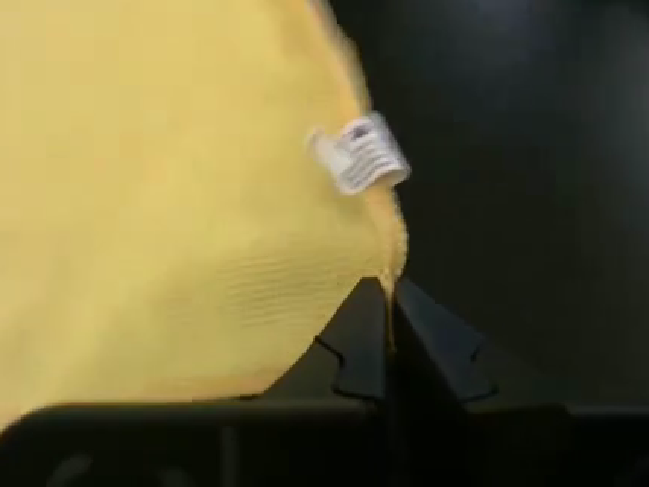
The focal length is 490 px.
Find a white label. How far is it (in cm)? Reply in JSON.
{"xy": [360, 155], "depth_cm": 13.3}
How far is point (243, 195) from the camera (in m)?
0.140
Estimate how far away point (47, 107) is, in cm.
15.3
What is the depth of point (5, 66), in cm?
15.9
